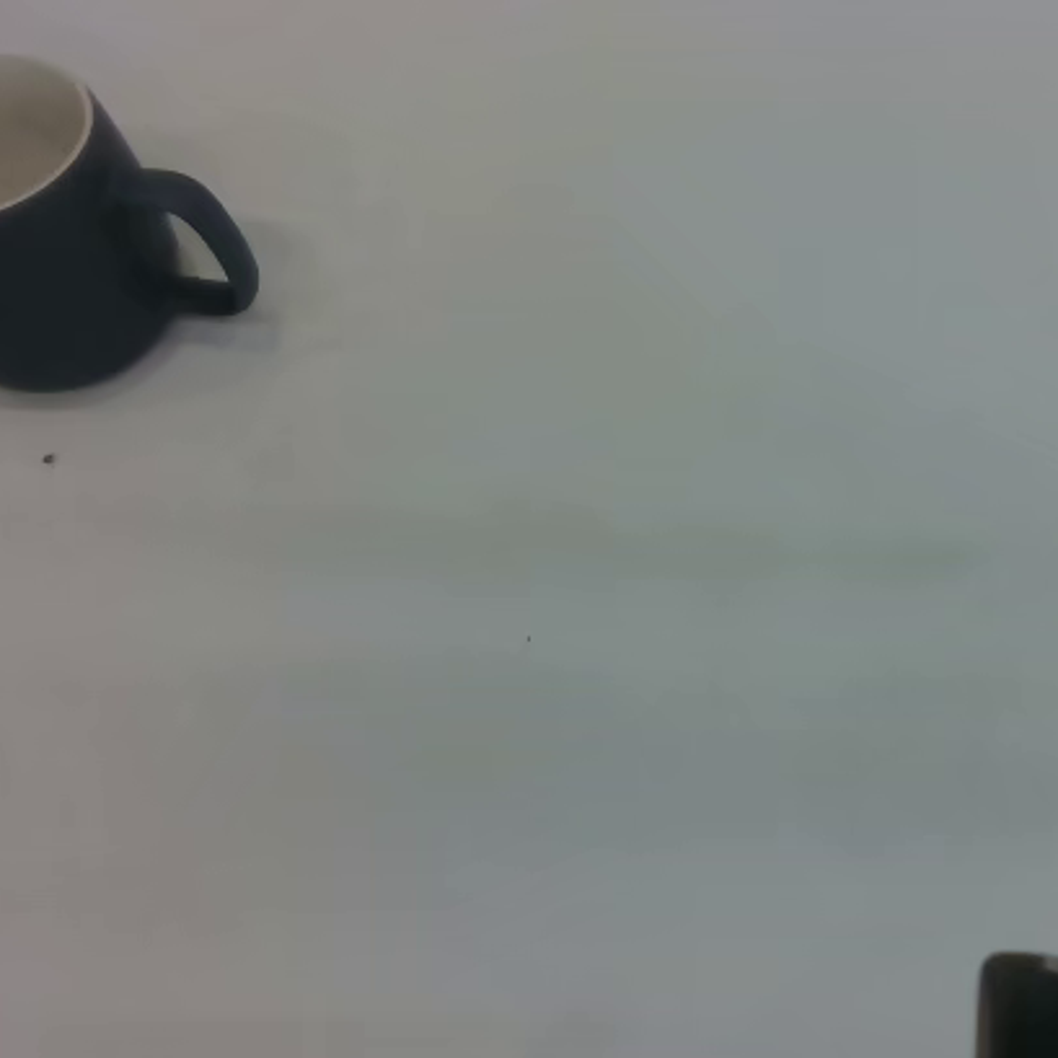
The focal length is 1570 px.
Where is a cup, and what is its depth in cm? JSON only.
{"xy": [42, 234], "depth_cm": 50.7}
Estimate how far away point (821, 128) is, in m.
0.623
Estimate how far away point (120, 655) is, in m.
0.516
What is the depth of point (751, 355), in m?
0.572
